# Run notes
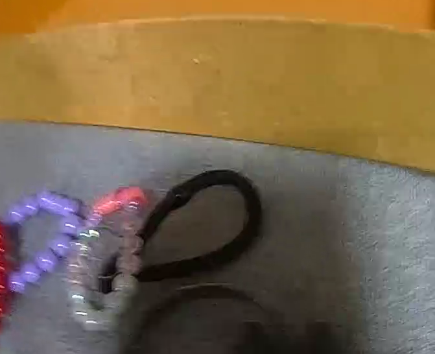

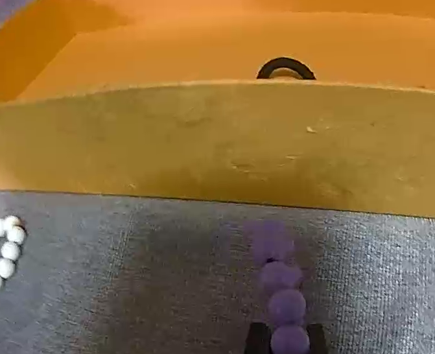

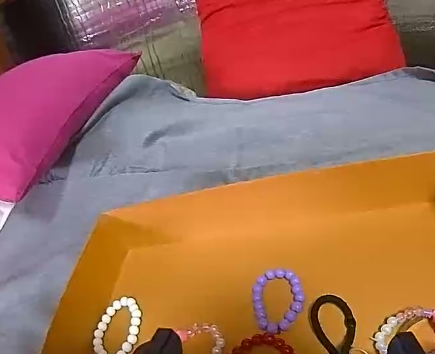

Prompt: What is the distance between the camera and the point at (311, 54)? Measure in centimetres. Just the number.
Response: 71.9

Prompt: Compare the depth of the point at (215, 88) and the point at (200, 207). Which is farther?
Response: point at (215, 88)

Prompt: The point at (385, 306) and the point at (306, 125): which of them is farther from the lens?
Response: point at (306, 125)

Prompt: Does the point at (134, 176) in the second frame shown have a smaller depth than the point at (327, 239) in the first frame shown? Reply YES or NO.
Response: NO

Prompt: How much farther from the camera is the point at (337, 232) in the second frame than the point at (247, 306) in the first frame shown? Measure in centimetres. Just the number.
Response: 2.7

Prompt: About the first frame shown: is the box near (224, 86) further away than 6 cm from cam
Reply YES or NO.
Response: YES

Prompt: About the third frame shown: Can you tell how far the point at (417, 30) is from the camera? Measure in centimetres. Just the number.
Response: 83.6

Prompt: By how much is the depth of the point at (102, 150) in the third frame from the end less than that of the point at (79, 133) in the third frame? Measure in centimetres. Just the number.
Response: 46.4

